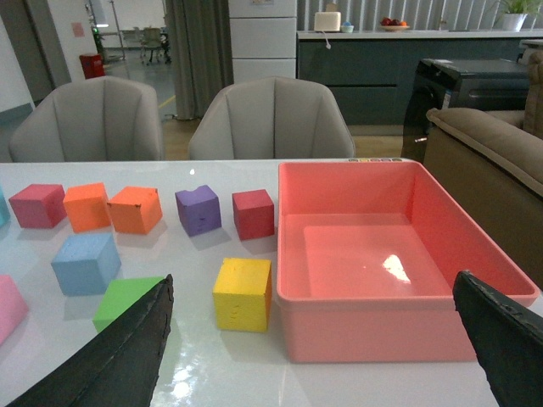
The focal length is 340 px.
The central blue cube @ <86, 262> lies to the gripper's left.
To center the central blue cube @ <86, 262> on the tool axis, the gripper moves 25.0 centimeters left and 20.9 centimeters down.
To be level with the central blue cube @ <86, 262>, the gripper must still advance 26.4 centimeters.
